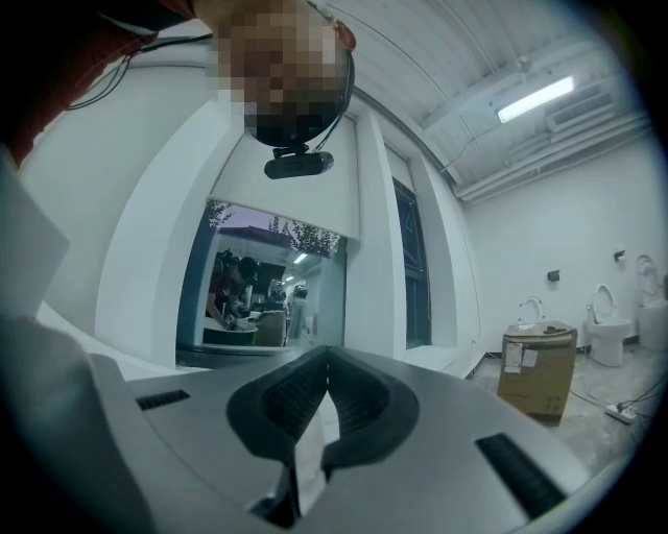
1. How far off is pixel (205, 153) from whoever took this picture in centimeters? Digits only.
38.9
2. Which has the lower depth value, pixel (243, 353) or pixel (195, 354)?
pixel (195, 354)
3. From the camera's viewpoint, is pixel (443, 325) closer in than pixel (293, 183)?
no
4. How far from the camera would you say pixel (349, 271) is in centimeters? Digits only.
93.5
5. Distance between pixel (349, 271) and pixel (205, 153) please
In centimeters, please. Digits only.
87.8
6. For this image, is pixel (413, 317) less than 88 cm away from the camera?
no
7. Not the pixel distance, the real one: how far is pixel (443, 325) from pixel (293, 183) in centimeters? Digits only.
144.4
